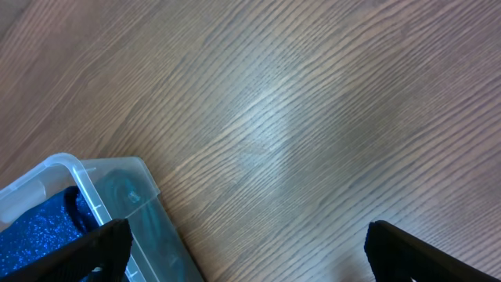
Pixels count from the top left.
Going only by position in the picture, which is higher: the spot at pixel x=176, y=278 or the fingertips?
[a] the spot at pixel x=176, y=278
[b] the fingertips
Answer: b
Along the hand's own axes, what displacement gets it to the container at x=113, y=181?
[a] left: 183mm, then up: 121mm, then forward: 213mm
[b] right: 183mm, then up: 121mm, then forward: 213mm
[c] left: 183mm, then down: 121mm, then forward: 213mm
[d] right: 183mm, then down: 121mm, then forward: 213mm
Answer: c
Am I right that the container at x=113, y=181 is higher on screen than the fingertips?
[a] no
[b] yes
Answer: b
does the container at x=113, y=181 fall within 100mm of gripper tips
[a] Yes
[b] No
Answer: b
